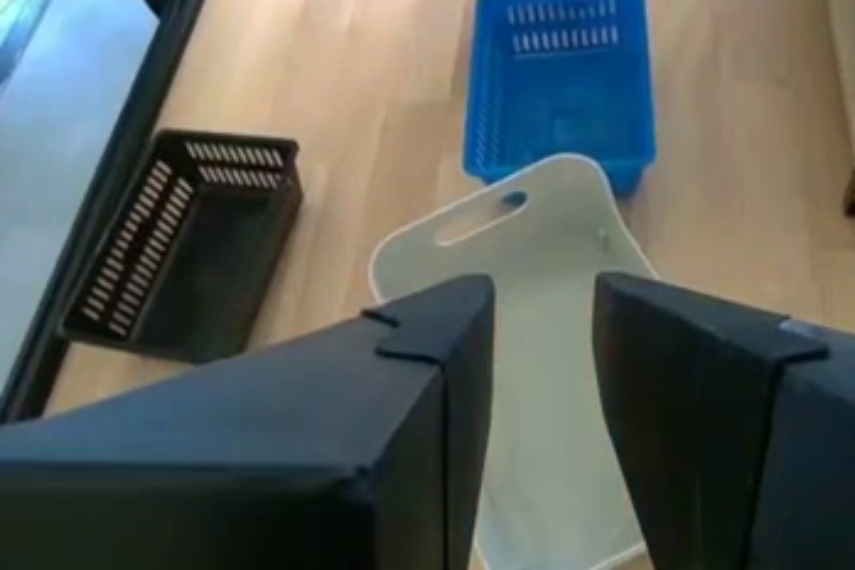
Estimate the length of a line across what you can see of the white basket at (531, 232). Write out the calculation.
True size ≈ 21.5 cm
Opposite edges: (477, 192), (625, 559)
Size in pixels = √((625 - 477)² + (559 - 192)²) = 396 px
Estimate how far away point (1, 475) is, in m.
0.034
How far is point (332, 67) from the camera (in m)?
0.645
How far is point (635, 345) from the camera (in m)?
0.085
